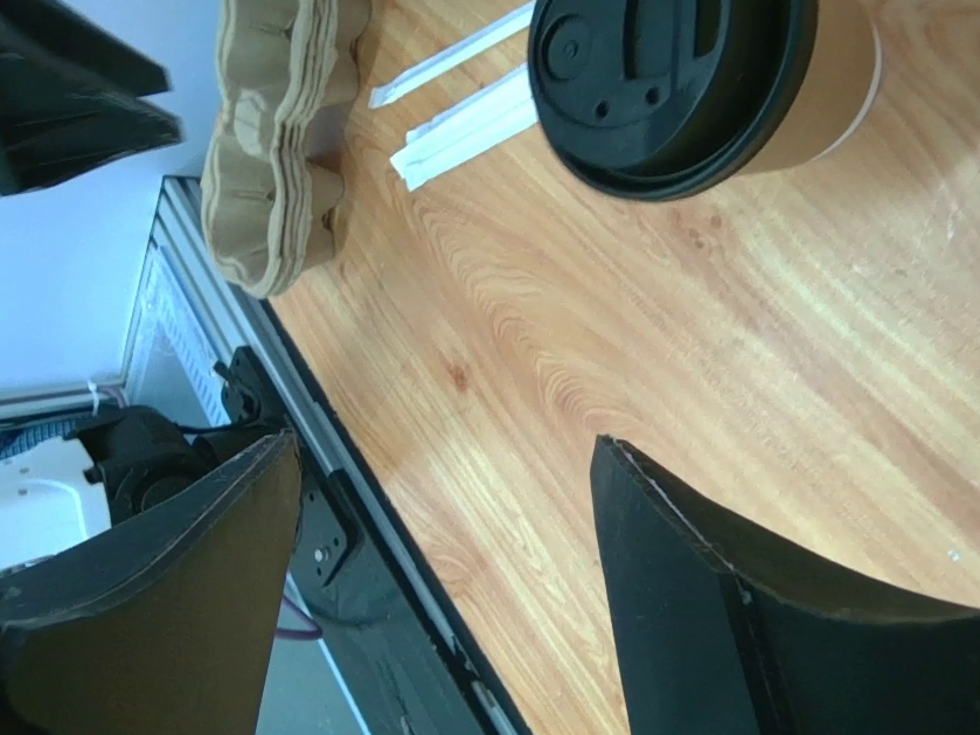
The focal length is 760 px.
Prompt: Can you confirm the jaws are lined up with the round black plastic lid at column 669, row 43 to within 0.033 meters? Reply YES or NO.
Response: NO

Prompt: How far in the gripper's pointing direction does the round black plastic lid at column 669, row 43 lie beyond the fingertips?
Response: 11.2 centimeters

